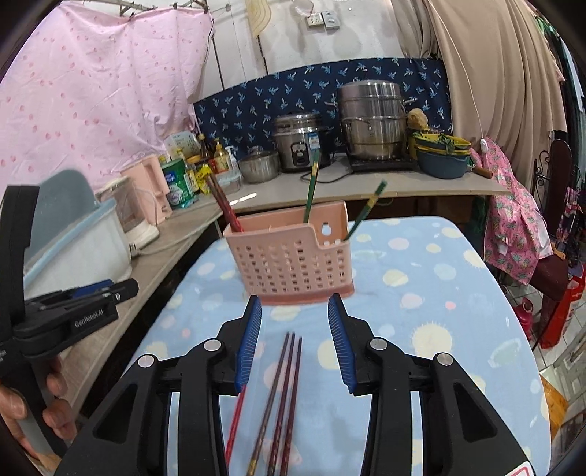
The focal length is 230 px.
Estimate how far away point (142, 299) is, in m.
0.38
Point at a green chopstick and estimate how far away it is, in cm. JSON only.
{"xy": [375, 195], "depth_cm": 25.4}
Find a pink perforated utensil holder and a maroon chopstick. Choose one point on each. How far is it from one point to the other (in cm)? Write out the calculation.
Pink perforated utensil holder: pixel (288, 260), depth ≈ 34.0 cm
Maroon chopstick: pixel (296, 380), depth ≈ 25.8 cm
Offset in the image plane ≈ 15.4 cm
Depth offset = 34.0 − 25.8 = 8.2 cm
Straight-line distance = √(offset in the image plane² + depth offset²) = √(15.4² + 8.2²) = 17.4 cm
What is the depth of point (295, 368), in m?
0.28
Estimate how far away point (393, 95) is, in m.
0.65
